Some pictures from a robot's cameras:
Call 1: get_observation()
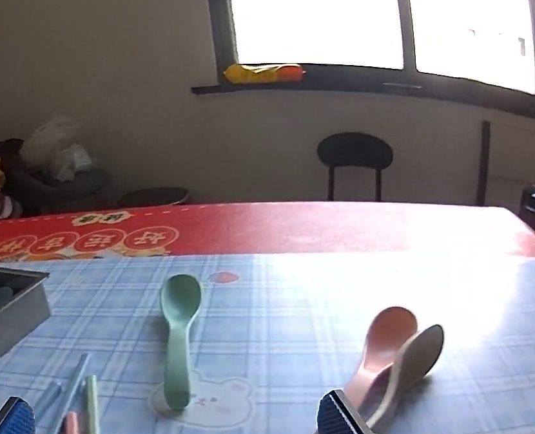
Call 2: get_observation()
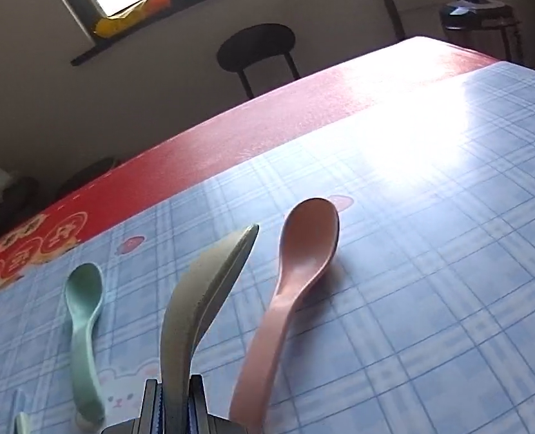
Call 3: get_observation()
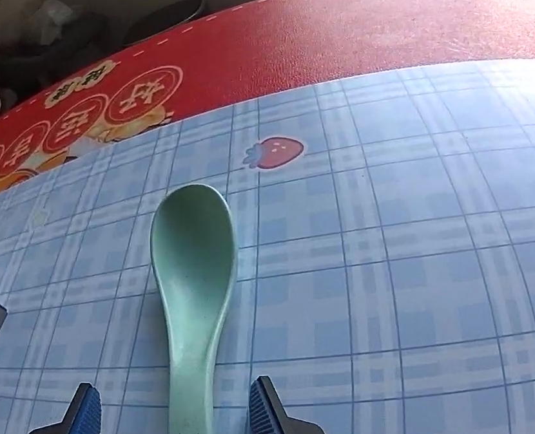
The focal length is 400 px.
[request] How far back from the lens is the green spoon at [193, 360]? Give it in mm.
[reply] 117 millimetres.
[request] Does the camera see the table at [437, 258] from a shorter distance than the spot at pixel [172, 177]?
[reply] Yes.
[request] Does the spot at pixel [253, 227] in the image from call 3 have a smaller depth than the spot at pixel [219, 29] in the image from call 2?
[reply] Yes.
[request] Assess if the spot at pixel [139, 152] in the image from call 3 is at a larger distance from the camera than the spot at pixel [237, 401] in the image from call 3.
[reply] Yes.
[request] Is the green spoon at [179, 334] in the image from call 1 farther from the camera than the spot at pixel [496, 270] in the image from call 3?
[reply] Yes.
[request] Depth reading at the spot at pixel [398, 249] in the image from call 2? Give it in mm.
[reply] 219 millimetres.
